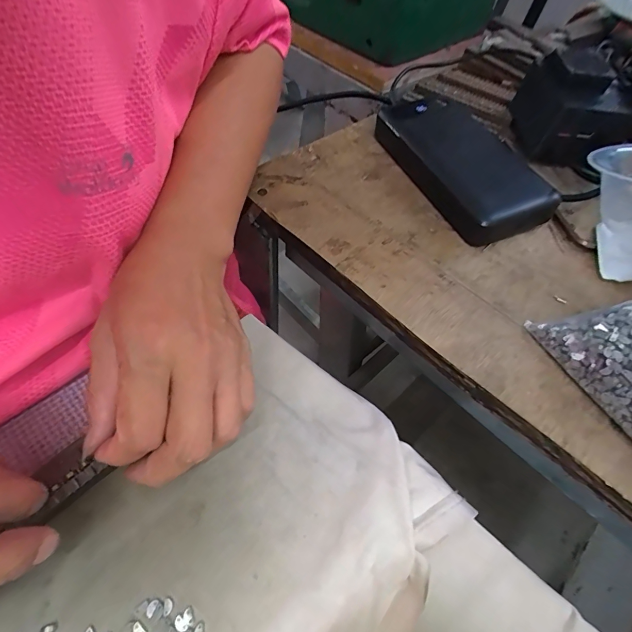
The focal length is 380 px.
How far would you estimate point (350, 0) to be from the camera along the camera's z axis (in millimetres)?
522

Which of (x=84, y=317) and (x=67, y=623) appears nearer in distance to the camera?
(x=67, y=623)

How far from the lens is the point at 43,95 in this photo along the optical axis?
14.5cm

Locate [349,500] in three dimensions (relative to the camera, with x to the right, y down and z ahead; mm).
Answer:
(17, 94, 195)

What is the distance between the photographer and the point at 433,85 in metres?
0.396

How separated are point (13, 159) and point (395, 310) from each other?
7.79 inches

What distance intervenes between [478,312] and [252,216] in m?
0.180

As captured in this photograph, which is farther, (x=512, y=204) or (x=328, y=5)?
(x=328, y=5)

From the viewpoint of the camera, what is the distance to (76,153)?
0.160 meters

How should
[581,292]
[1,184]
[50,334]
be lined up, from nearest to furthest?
[1,184] → [50,334] → [581,292]

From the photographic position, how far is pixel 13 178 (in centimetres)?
15.5

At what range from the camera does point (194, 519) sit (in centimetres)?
18.8

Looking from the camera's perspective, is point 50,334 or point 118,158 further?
point 50,334

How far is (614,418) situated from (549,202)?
158 mm

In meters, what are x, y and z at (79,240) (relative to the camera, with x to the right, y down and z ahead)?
(-0.110, -0.035, 0.180)

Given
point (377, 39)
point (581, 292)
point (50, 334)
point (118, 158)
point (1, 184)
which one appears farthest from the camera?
point (377, 39)

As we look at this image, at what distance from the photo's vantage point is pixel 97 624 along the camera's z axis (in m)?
0.163

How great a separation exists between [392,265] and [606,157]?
194 millimetres

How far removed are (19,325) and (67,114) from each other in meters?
0.122

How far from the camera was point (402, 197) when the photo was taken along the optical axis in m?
0.307

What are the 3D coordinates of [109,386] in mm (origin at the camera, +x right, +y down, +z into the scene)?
(-100, 34, 185)

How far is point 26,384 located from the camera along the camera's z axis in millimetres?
209

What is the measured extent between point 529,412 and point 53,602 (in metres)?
0.243
